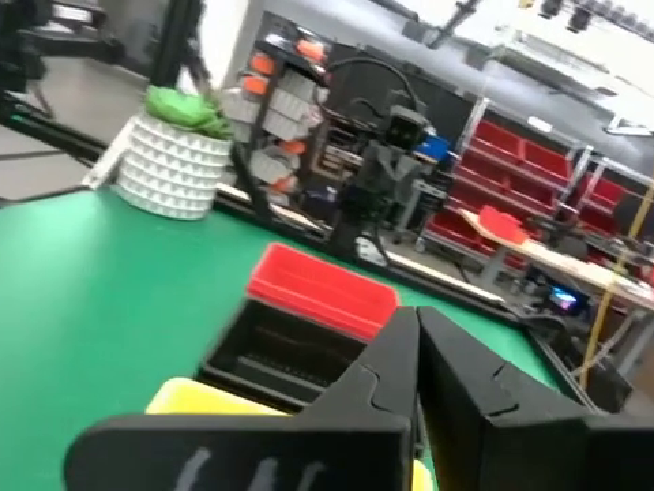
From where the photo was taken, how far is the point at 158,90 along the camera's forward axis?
2.012 feet

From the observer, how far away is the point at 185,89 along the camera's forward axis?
27.44 inches

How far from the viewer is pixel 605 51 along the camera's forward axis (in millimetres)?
3764

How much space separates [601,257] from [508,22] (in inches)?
92.00

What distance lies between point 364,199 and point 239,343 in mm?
428

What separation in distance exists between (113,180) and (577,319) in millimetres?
3816

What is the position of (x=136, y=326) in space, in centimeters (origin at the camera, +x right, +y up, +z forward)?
(-16.0, -6.9, 39.2)

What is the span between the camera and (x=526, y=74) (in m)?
4.170

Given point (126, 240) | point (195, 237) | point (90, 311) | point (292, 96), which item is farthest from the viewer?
point (292, 96)

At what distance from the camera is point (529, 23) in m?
3.869

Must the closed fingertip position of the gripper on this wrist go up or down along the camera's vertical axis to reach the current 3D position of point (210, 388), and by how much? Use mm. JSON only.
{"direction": "down", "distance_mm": 59}

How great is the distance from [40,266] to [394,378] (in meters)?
0.441

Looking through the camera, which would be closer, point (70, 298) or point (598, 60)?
point (70, 298)

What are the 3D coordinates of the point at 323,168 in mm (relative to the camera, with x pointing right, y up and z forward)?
(-3, 103, 600)

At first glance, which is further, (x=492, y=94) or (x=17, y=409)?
(x=492, y=94)

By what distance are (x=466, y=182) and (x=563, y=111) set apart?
1273mm

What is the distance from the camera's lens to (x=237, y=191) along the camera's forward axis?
0.816m

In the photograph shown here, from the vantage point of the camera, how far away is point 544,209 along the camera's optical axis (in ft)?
13.367

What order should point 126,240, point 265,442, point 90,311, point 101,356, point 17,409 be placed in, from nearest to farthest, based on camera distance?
1. point 265,442
2. point 17,409
3. point 101,356
4. point 90,311
5. point 126,240

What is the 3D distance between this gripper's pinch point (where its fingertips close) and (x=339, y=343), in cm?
27.1

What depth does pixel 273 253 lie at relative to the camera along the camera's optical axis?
0.476 m

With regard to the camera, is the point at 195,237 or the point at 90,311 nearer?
the point at 90,311

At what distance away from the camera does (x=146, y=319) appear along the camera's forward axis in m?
0.405

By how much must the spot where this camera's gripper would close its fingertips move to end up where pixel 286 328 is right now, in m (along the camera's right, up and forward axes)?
(-0.054, -0.049, 0.265)

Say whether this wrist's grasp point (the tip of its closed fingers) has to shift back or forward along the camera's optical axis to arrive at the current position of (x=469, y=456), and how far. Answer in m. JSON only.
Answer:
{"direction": "back", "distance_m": 0.044}

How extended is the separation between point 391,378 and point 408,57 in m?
4.547

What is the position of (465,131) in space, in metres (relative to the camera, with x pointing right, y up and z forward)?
(1.316, 1.080, 4.086)
